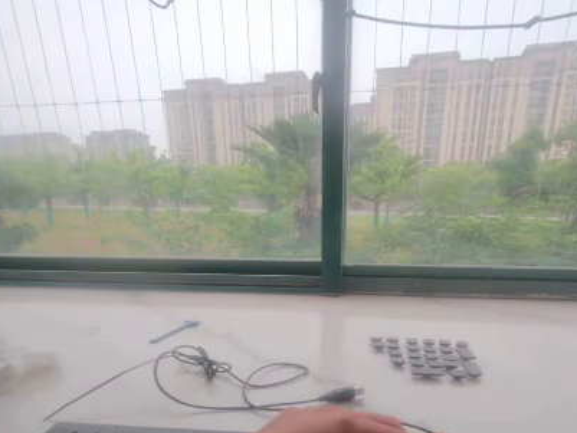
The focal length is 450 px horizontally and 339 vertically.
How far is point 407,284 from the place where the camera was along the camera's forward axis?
0.87 meters

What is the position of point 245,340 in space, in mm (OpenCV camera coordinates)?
(-63, 238, 622)

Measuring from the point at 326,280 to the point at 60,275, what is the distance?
0.66m

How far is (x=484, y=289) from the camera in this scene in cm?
85.1

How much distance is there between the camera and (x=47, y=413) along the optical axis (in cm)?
42.3

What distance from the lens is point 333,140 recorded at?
84.2cm

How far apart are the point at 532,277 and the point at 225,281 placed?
630mm

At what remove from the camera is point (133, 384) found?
478mm

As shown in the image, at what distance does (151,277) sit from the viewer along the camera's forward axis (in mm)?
1042

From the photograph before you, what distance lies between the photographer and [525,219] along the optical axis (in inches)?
217.36

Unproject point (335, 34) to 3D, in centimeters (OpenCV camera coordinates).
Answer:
(7.9, -37.7, 81.0)

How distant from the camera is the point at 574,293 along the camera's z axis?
82.1 cm

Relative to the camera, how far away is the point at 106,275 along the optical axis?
3.473ft

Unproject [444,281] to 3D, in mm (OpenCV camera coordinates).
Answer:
(319, 174, 881)
